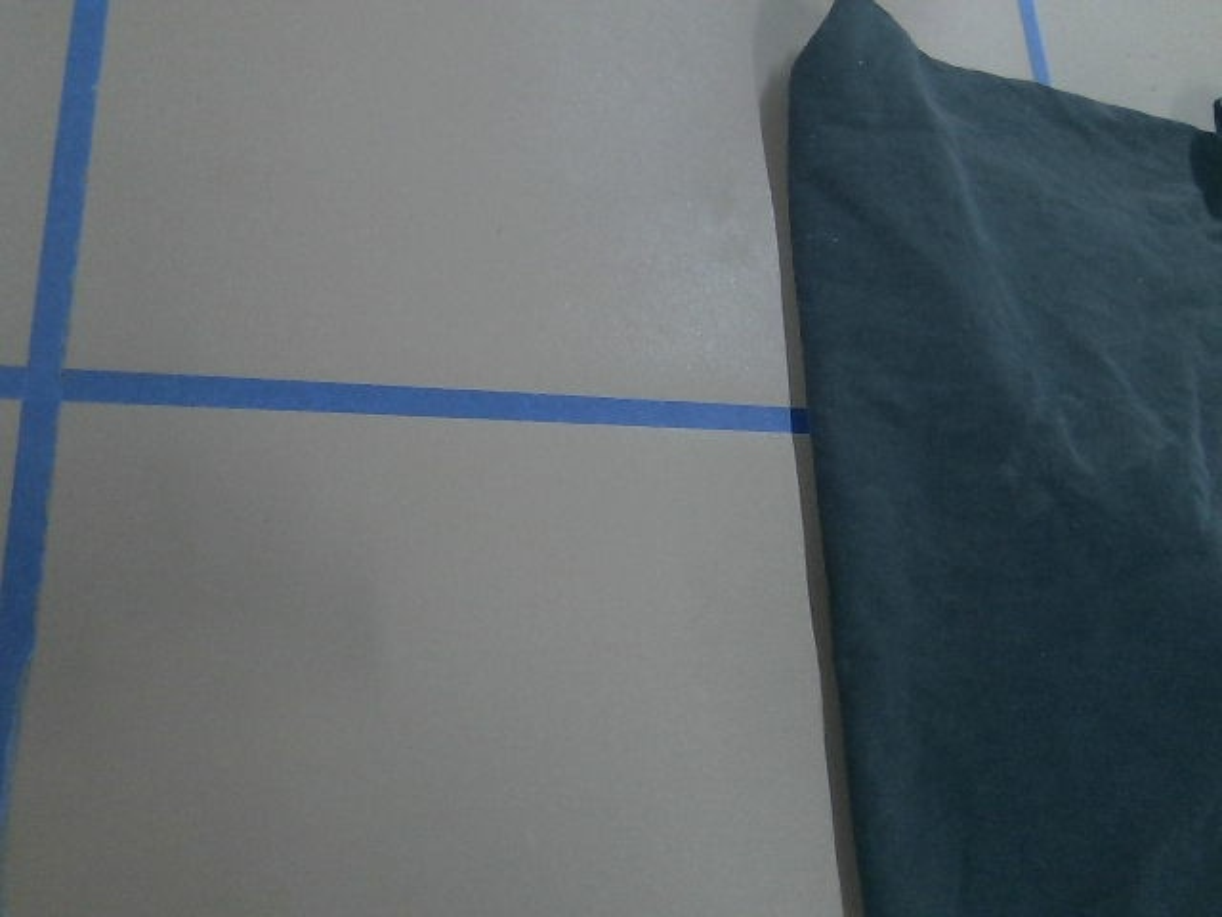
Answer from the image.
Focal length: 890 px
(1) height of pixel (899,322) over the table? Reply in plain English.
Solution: It's 0.6 inches up.
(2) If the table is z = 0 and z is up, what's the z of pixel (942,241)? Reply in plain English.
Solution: Its height is 0.7 inches.
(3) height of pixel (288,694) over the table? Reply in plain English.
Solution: It's 0.0 inches up.
